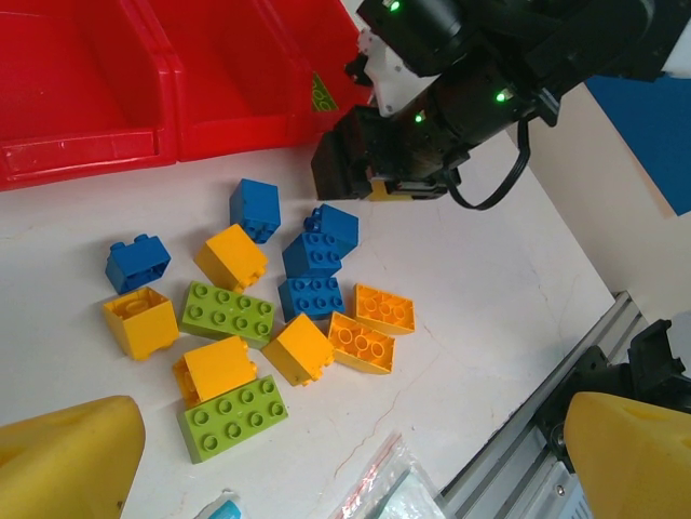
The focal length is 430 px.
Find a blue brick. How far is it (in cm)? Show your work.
Position in the image: (137, 264)
Edge pixels: (107, 274), (164, 247)
Apparent size = sqrt((164 - 107)^2 + (274 - 247)^2) = 63 px
True size ≈ 3.9 cm
Depth = focal length * true size / apparent size = 430 * 3.9 / 63 = 26.6 cm
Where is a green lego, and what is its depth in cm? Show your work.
Position in the image: (214, 426)
Edge pixels: (185, 440), (280, 398)
Apparent size = sqrt((280 - 185)^2 + (440 - 398)^2) = 104 px
True size ≈ 6.4 cm
Depth = focal length * true size / apparent size = 430 * 6.4 / 104 = 26.5 cm
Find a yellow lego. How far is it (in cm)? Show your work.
Position in the image: (140, 318)
Edge pixels: (114, 337), (172, 308)
Apparent size = sqrt((172 - 114)^2 + (337 - 308)^2) = 65 px
True size ≈ 3.9 cm
Depth = focal length * true size / apparent size = 430 * 3.9 / 65 = 25.8 cm
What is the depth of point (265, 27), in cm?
37.9
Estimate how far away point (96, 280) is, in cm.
27.9
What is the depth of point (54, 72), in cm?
32.3
